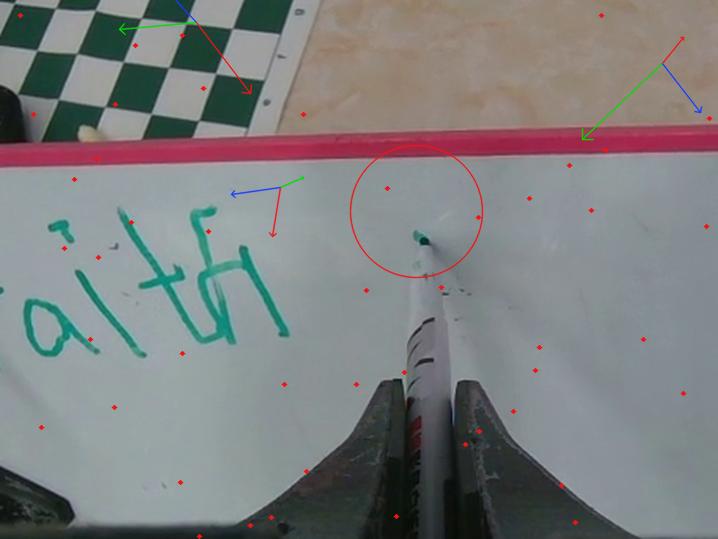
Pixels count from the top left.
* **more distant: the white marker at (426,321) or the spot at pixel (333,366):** The spot at pixel (333,366)
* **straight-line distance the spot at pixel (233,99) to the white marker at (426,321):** 0.354 m
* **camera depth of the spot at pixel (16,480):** 0.278 m
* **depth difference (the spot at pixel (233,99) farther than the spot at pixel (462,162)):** 0.303 m
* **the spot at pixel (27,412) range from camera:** 0.261 m
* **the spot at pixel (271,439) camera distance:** 0.242 m
